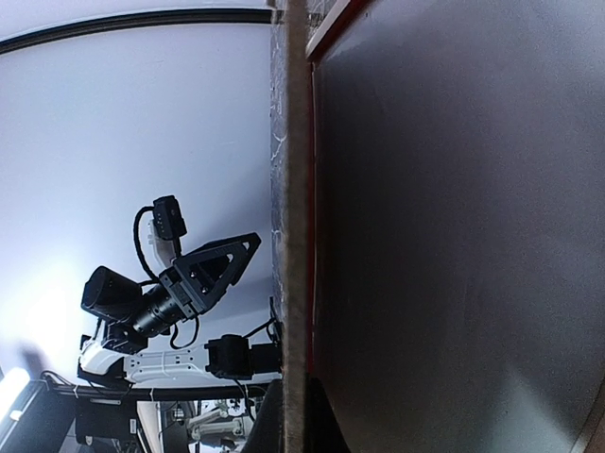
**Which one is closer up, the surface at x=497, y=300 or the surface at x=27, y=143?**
surface at x=497, y=300

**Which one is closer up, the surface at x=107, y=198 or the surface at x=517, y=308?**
surface at x=517, y=308

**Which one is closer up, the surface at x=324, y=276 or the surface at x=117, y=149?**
surface at x=324, y=276

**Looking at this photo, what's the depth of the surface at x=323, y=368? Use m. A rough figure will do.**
0.37

